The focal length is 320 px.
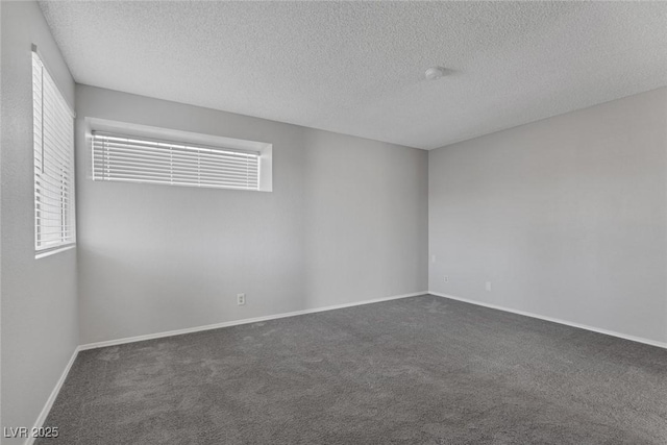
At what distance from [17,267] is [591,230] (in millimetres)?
4899

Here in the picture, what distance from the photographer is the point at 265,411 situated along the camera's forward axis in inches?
80.0

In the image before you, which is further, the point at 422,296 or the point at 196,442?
the point at 422,296

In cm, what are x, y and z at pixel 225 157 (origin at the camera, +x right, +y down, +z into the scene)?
(-133, -79, 396)

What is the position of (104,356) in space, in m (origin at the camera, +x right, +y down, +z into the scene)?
(-2.02, 1.19, 2.85)

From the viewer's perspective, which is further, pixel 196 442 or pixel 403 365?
pixel 403 365

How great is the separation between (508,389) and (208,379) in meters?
2.19

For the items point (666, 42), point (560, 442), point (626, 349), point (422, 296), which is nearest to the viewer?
point (560, 442)

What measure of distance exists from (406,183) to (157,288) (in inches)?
153

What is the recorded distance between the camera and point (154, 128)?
338 cm

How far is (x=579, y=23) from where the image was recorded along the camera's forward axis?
214 centimetres

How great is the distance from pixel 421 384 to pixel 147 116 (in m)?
3.57

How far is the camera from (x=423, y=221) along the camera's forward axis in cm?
556

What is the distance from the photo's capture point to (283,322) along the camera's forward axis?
3.90m

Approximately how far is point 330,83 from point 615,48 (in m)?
2.24

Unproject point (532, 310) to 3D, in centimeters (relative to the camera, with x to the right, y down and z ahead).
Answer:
(256, 113, 416)

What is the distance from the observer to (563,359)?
285 cm

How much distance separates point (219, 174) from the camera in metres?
3.91

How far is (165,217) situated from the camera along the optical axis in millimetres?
3420

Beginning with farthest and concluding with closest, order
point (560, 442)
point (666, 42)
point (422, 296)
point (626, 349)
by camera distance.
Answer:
point (422, 296)
point (626, 349)
point (666, 42)
point (560, 442)

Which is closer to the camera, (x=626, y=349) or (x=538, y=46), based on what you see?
(x=538, y=46)

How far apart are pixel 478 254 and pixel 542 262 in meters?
0.89

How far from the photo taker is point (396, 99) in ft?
11.3
